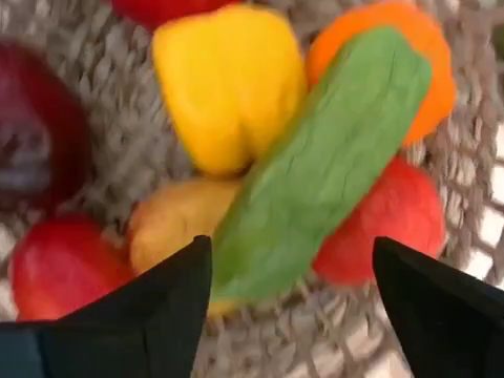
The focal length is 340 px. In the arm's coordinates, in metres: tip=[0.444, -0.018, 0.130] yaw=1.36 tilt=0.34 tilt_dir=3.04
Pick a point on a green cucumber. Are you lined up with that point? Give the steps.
Green cucumber: at (308, 183)
Where the gripper would land: (294, 235)
Offset right in the image ≈ 0.006 m
Offset up in the image ≈ 0.021 m
Image right, in the arm's axes = (cos(yaw), sin(yaw)) = (cos(1.36), sin(1.36)) = (0.209, 0.978)
Image up, in the arm's axes = (-sin(yaw), cos(yaw)) = (-0.978, 0.209)
Move = offset right × image right + offset up × image up = 0.006 × (0.209, 0.978) + 0.021 × (-0.978, 0.209) = (-0.019, 0.010) m
Target = tip + move = (0.444, -0.018) + (-0.019, 0.010) = (0.425, -0.008) m
Distance to move = √((-0.019)² + 0.010²) = 0.021 m
Lined up (within 0.02 m)? 0.021 ≥ 0.02, so no
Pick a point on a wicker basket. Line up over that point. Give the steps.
Wicker basket: at (313, 335)
Where the gripper would land: (294, 235)
Offset right in the image ≈ 0.018 m
Offset up in the image ≈ -0.085 m
Image right, in the arm's axes = (cos(yaw), sin(yaw)) = (cos(1.36), sin(1.36)) = (0.209, 0.978)
Image up, in the arm's axes = (-sin(yaw), cos(yaw)) = (-0.978, 0.209)
Move = offset right × image right + offset up × image up = 0.018 × (0.209, 0.978) + (-0.085) × (-0.978, 0.209) = (0.087, 0.000) m
Target = tip + move = (0.444, -0.018) + (0.087, 0.000) = (0.531, -0.018) m
Distance to move = √(0.087² + 0.000²) = 0.087 m
Lined up already (within 0.02 m)? 0.087 ≥ 0.02, so no
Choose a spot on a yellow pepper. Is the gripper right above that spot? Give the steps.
Yellow pepper: at (229, 63)
Where the gripper would land: (294, 235)
Offset right in the image ≈ -0.028 m
Offset up in the image ≈ 0.074 m
Image right, in the arm's axes = (cos(yaw), sin(yaw)) = (cos(1.36), sin(1.36)) = (0.209, 0.978)
Image up, in the arm's axes = (-sin(yaw), cos(yaw)) = (-0.978, 0.209)
Move = offset right × image right + offset up × image up = -0.028 × (0.209, 0.978) + 0.074 × (-0.978, 0.209) = (-0.078, -0.012) m
Target = tip + move = (0.444, -0.018) + (-0.078, -0.012) = (0.366, -0.030) m
Distance to move = √((-0.078)² + (-0.012)²) = 0.079 m
Lined up (within 0.02 m)? 0.079 ≥ 0.02, so no
